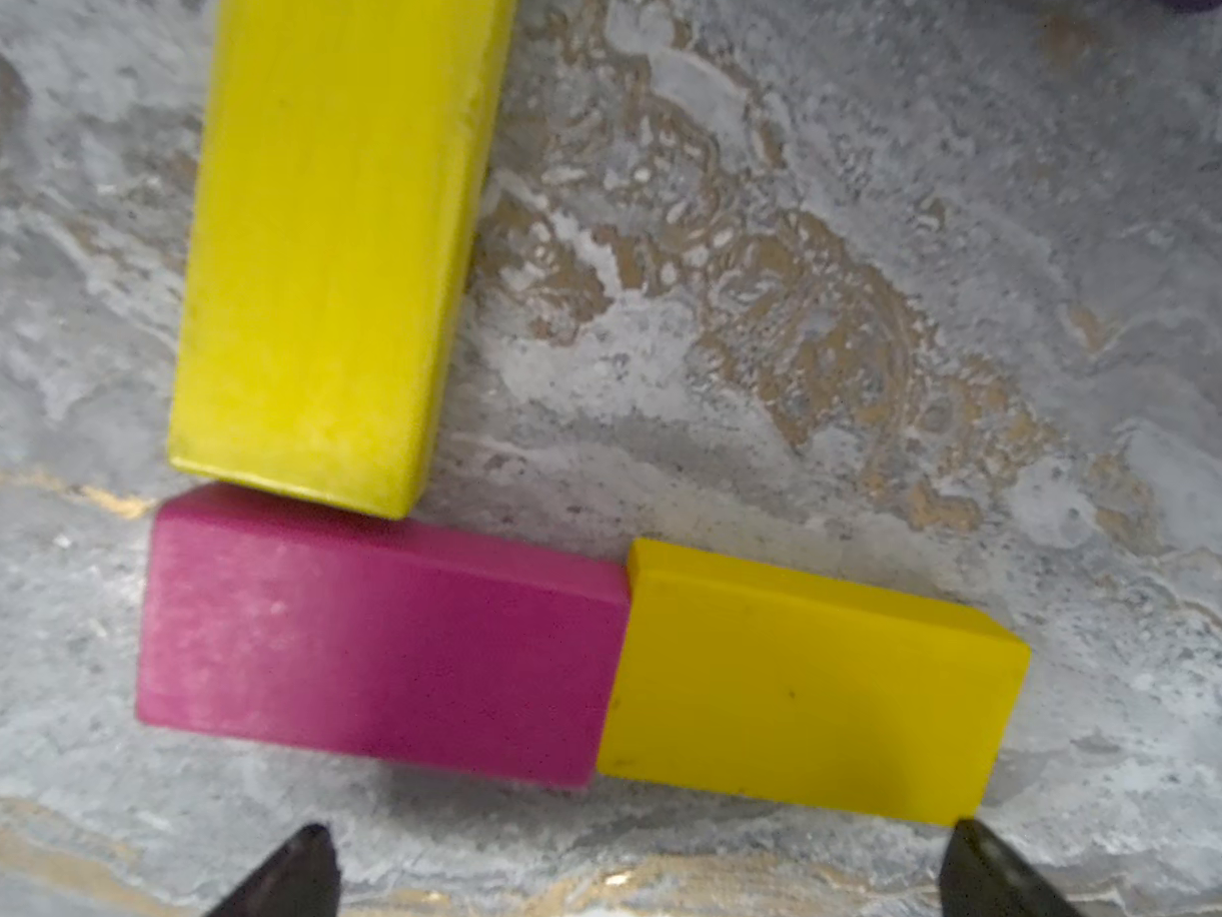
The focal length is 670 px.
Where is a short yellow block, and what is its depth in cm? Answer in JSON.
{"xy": [810, 683], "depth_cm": 9.9}
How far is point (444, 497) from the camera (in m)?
0.10
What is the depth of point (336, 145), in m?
0.08
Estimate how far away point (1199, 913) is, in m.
0.14
